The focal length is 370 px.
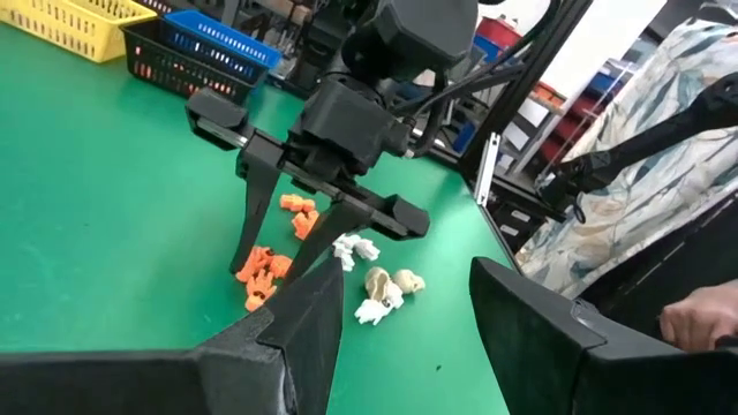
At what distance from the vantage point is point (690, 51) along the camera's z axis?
207.4 centimetres

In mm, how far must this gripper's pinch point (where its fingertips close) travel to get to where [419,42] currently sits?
154

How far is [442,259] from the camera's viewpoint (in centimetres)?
45.9

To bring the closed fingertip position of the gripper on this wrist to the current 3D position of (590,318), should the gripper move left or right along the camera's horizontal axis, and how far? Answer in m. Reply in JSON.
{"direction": "right", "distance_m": 0.030}

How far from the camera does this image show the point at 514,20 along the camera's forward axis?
372.0 centimetres

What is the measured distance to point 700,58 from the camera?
6.511ft

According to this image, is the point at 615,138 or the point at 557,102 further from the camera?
the point at 557,102

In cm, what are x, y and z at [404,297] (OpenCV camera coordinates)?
(3.0, 8.4, 36.3)

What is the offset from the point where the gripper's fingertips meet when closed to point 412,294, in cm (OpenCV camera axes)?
(2.9, 6.4, 26.3)

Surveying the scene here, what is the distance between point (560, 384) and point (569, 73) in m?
4.52

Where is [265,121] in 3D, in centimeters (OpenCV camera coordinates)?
(-15.4, -12.9, 53.4)

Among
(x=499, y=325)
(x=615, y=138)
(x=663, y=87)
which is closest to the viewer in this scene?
(x=499, y=325)

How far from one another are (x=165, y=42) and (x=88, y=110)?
21.4cm

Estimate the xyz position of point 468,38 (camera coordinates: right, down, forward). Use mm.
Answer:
(56, -102, 218)

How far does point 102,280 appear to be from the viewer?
0.755ft

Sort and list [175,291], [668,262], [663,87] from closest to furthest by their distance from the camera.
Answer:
1. [175,291]
2. [668,262]
3. [663,87]

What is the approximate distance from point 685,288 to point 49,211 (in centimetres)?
222.1

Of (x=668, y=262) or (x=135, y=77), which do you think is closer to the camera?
(x=135, y=77)

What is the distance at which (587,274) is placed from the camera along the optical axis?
2.09 meters

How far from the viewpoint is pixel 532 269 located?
8.034 ft

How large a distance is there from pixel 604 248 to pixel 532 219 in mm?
1422

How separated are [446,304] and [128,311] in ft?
0.92

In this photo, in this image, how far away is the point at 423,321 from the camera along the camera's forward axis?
1.137 ft

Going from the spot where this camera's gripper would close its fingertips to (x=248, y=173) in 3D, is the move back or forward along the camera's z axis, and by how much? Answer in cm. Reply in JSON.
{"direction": "forward", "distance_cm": 13.8}

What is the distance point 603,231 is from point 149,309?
90.53 inches

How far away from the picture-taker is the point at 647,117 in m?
2.15
